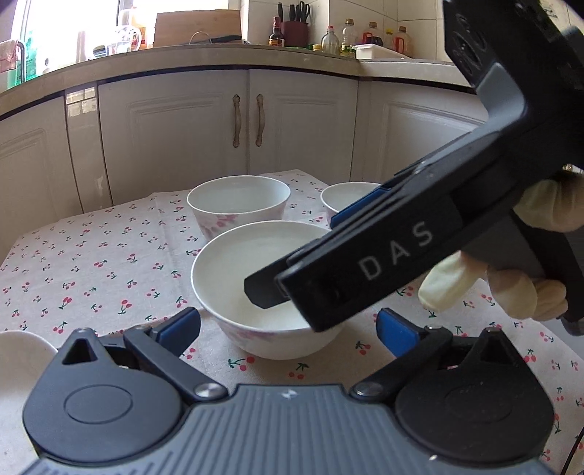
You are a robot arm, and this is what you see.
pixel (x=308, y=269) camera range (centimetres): 7
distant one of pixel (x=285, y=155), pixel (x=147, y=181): pixel (x=285, y=155)
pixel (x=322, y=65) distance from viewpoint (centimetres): 63
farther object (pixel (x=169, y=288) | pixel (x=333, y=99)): pixel (x=333, y=99)
